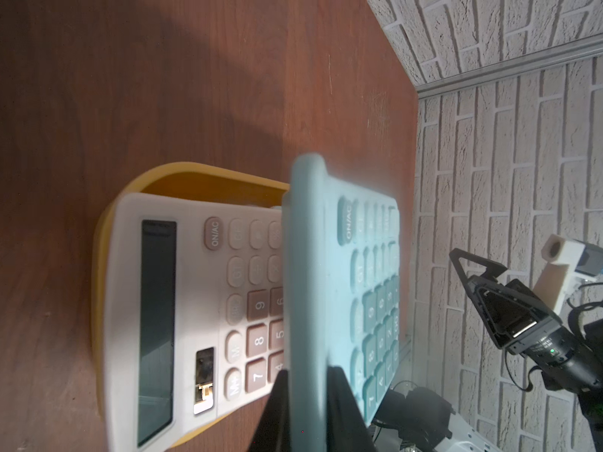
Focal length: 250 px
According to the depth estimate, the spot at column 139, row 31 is 7.6 inches from the camera.
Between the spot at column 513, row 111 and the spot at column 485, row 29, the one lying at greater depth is the spot at column 513, row 111.
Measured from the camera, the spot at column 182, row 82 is 8.6 inches away.
